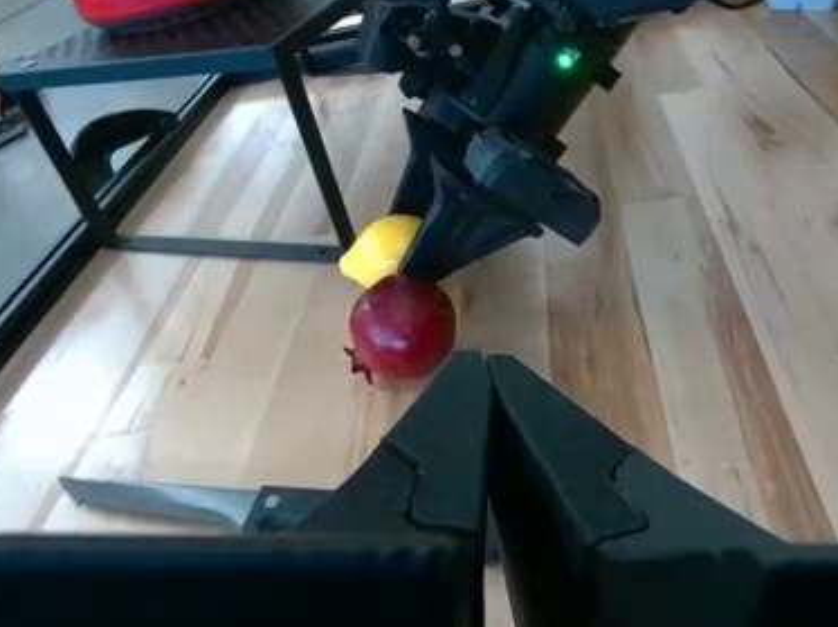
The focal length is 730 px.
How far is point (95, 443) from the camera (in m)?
0.355
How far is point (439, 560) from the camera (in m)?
0.035
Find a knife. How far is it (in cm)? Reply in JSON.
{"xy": [263, 511], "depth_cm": 28.4}
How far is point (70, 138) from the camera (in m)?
0.627
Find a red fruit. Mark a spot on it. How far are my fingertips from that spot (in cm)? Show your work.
Where the fingertips would meet: at (487, 401), depth ≈ 11.0 cm
Red fruit: at (403, 313), depth ≈ 31.9 cm
Forward = object depth − fingertip depth = 31.9 − 11.0 = 20.9 cm
Right of the fingertips ≈ -1.8 cm
Down from the fingertips ≈ -0.2 cm
Straight-line distance = √(forward² + right² + down²) = √(20.9² + (-1.8)² + (-0.2)²) = 21.0 cm
